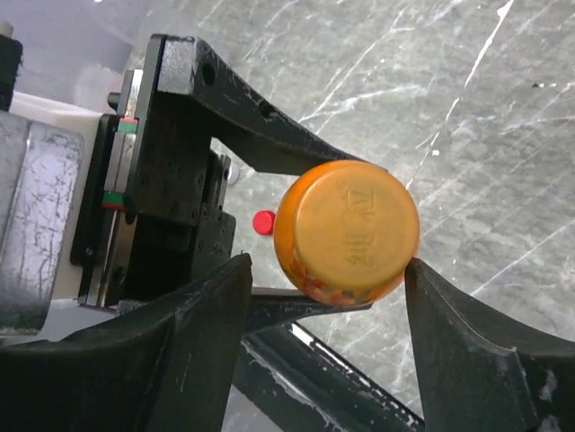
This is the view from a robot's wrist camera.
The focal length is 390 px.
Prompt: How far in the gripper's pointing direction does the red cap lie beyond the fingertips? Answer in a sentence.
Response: The approach-axis offset between the TCP and the red cap is 9.0 inches.

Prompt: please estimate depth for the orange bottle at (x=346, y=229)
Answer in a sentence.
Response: From where the picture was taken, the orange bottle at (x=346, y=229) is about 5.0 inches away.

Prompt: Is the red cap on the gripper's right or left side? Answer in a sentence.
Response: The red cap lies to the gripper's left.

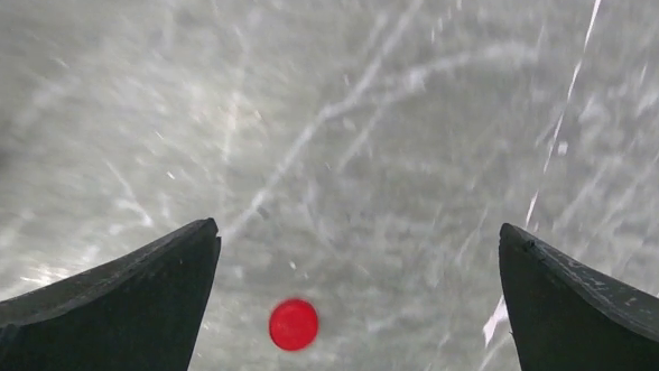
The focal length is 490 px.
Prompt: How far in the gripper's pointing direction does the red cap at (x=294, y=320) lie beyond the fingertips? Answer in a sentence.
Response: The approach-axis offset between the TCP and the red cap at (x=294, y=320) is 1.7 inches.

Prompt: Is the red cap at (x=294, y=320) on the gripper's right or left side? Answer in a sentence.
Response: The red cap at (x=294, y=320) lies to the gripper's left.

